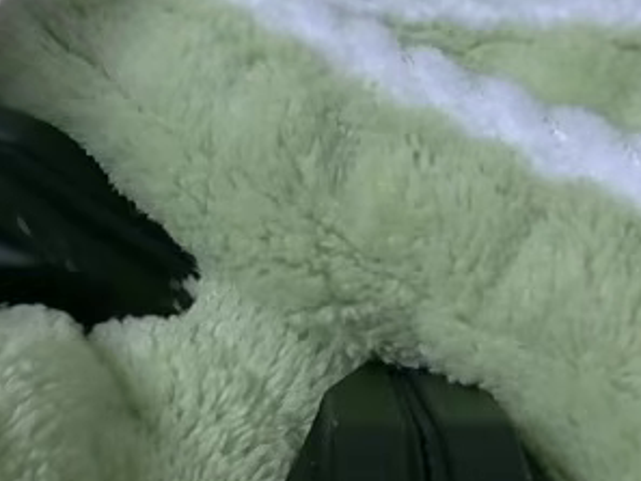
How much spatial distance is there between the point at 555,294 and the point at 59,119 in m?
0.07

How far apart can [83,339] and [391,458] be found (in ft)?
0.13

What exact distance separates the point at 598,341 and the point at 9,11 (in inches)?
3.52

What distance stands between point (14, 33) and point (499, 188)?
0.07m

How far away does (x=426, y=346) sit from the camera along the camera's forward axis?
85mm

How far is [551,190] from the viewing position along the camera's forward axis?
0.276 feet

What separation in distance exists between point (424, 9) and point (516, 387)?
55 mm

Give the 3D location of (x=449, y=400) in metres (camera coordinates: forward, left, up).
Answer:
(0.075, -0.011, -0.014)

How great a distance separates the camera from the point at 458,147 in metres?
0.09

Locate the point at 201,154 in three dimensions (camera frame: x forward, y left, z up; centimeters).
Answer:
(10.1, 1.4, 1.0)

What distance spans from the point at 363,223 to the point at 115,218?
30 mm

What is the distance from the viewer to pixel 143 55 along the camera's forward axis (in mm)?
109

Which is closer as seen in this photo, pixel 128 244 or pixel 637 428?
pixel 637 428

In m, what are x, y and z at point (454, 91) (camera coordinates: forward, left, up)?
(0.094, -0.014, 0.016)

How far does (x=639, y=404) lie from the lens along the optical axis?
0.237 ft

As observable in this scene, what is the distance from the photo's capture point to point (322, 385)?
0.09 meters

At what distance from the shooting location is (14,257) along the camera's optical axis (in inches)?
3.67

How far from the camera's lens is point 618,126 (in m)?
0.10

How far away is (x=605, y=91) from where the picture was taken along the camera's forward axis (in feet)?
0.33
